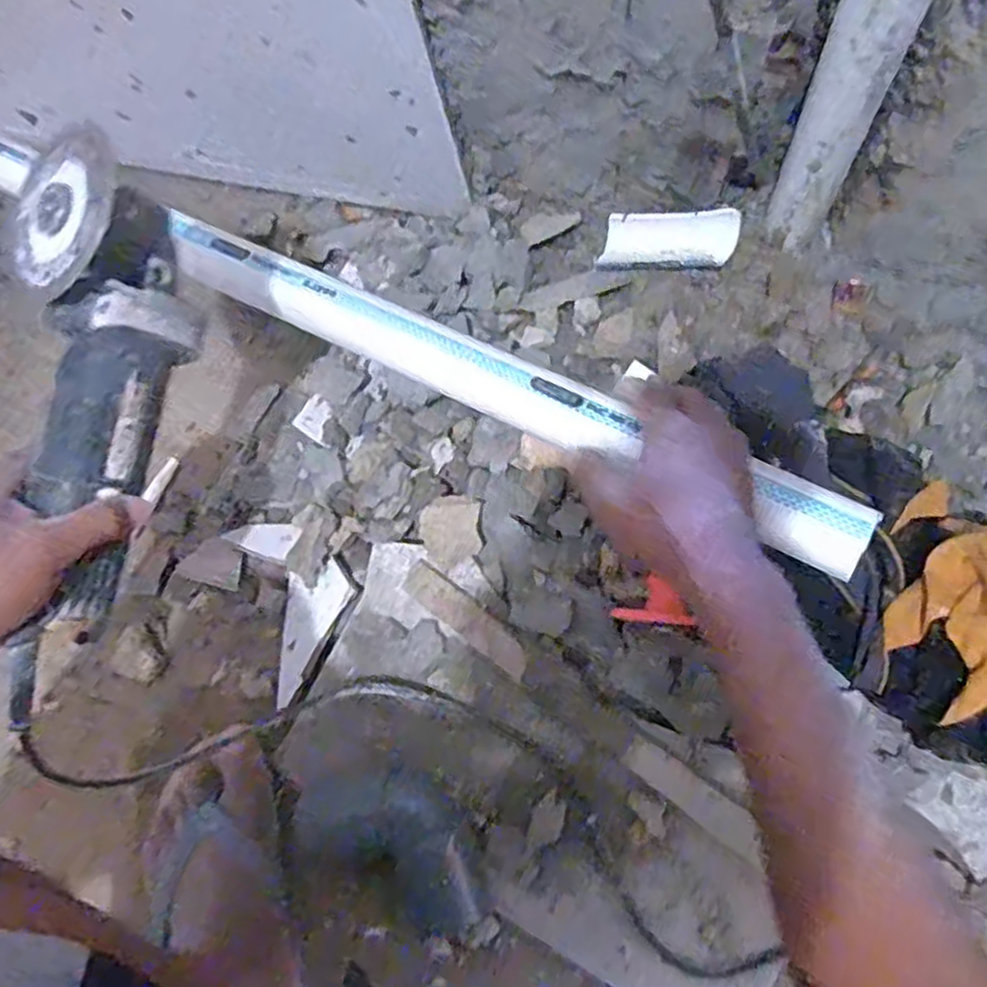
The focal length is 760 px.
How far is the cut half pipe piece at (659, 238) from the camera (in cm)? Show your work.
Endpoints: (605, 239), (739, 239)
Physical size ~ 11.5 cm
Apparent size = 739 - 605 = 134 px
Depth = focal length * physical size / apparent size = 760 * 11.5 / 134 = 65.2 cm
